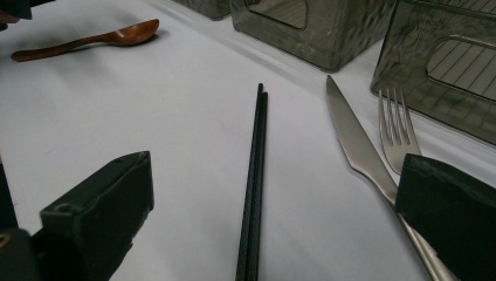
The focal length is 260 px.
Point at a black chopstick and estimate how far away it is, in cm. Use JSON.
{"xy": [245, 253], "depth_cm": 13.8}
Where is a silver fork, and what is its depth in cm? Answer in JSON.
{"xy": [400, 143], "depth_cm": 17.6}
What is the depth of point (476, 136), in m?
0.172
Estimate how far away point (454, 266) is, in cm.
6.7
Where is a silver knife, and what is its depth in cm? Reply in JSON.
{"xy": [360, 152], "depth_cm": 17.3}
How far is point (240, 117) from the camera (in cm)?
21.1
